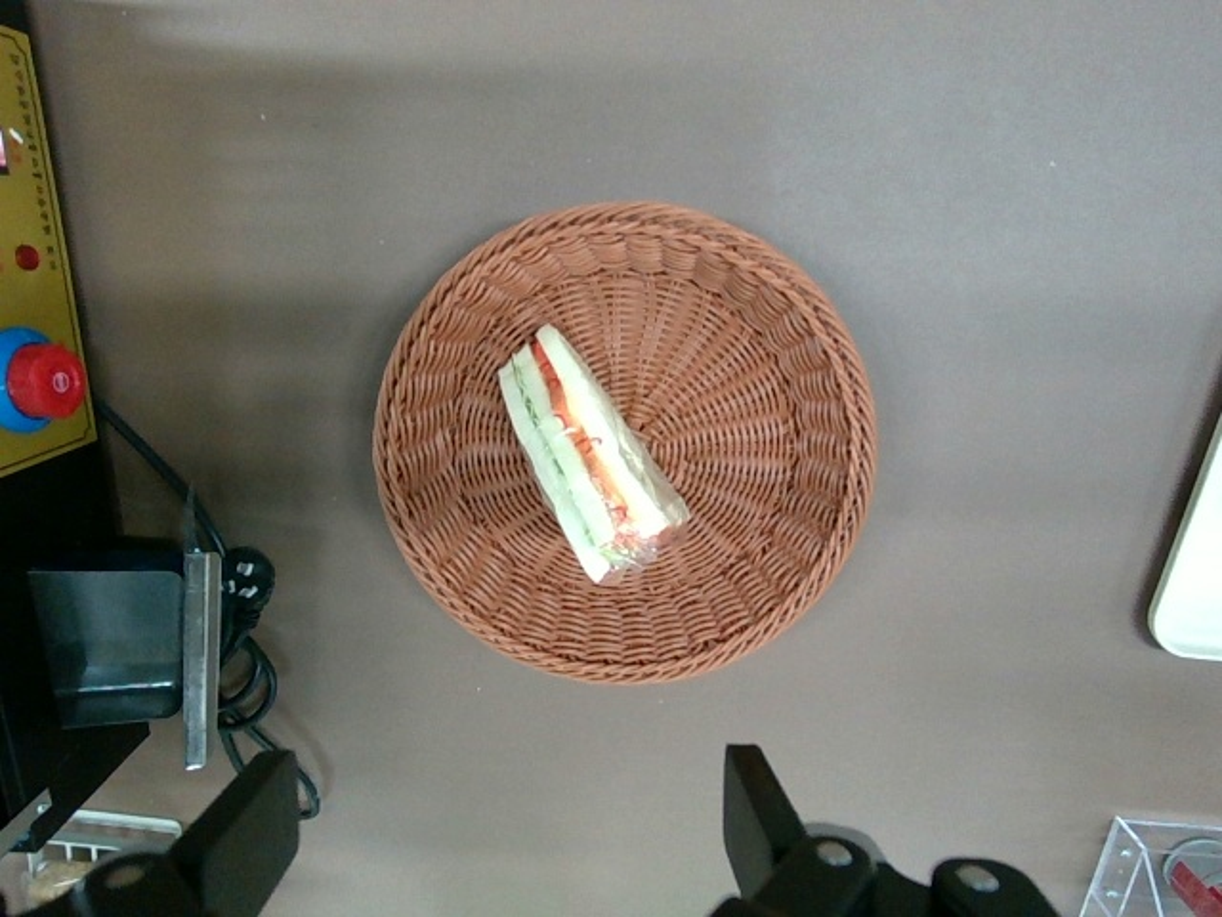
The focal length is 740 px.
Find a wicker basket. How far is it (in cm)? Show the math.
Position in the image: (764, 308)
Edges: (373, 443), (875, 443)
Apparent size = 875 − 373 = 502 px
Physical size ≈ 29.2 cm
Distance from the camera = focal length × physical size / apparent size = 740 × 29.2 / 502 = 43.0 cm
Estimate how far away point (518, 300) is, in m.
0.447
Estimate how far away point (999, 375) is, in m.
0.472
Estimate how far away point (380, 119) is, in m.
0.434
